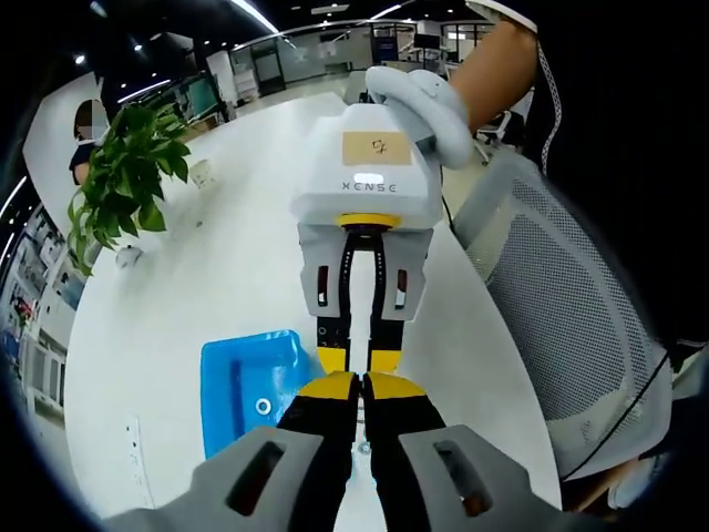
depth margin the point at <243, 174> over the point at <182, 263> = 7 inches.
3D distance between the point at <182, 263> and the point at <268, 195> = 9 inches.
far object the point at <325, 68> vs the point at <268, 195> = The point at <325, 68>.
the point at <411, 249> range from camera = 6 inches.
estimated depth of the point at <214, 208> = 19 inches.
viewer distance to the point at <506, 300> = 11 inches.
